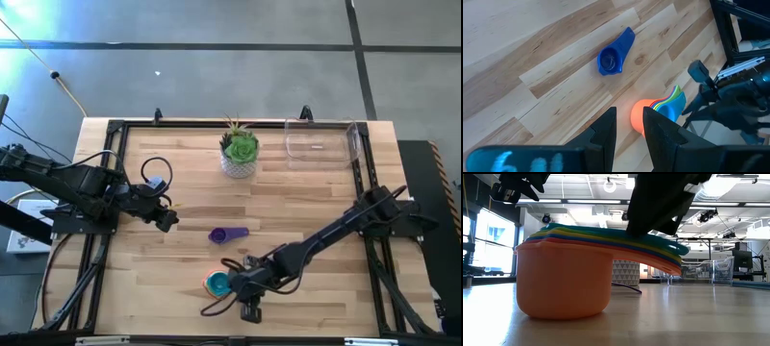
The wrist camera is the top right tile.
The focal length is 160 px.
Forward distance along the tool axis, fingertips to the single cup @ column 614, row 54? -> 21.9 cm
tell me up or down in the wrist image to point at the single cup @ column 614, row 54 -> up
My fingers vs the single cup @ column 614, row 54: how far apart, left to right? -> left 1.7 cm
